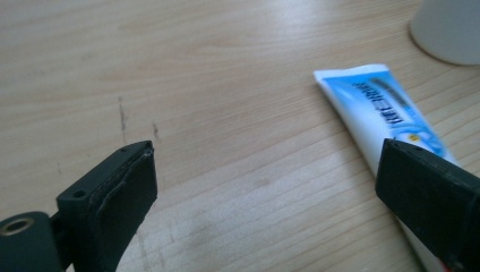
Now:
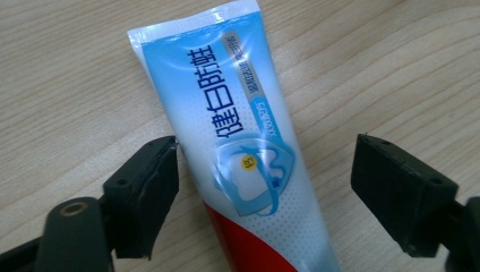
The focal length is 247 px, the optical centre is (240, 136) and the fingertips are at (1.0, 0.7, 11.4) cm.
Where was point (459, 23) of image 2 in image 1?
out of view
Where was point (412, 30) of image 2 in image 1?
out of view
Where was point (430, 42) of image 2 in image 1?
out of view
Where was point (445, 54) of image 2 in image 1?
out of view
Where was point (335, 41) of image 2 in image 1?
[439, 92]
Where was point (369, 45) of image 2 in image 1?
[464, 96]
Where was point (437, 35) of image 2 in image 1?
out of view
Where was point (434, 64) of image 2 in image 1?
out of view
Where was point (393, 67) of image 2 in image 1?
out of view
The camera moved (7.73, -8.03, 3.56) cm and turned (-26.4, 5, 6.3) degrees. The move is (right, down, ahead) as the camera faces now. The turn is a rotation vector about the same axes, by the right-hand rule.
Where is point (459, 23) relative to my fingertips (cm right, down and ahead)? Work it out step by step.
Same point in image 1: out of view, so can't triangulate
Depth ≈ 12.1 cm
Right of the camera = (x − centre x) × depth / focal length = (459 − 240) × 12.1 / 247 = 10.7 cm
Down from the camera = (y − centre y) × depth / focal length = (23 − 136) × 12.1 / 247 = -5.5 cm
From the fingertips = (right, down, depth) − fingertips = (10.7, -5.5, 12.1) − (1.0, 0.7, 11.4) = (9.7, -6.2, 0.7) cm
Between the fingers? no
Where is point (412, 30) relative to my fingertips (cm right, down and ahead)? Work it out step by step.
Same point in image 1: out of view, so can't triangulate
Depth ≈ 12.0 cm
Right of the camera ≈ 8.5 cm
Down from the camera ≈ -5.2 cm
From the fingertips = (right, down, depth) − fingertips = (8.5, -5.2, 12.0) − (1.0, 0.7, 11.4) = (7.5, -5.9, 0.6) cm
Between the fingers? no
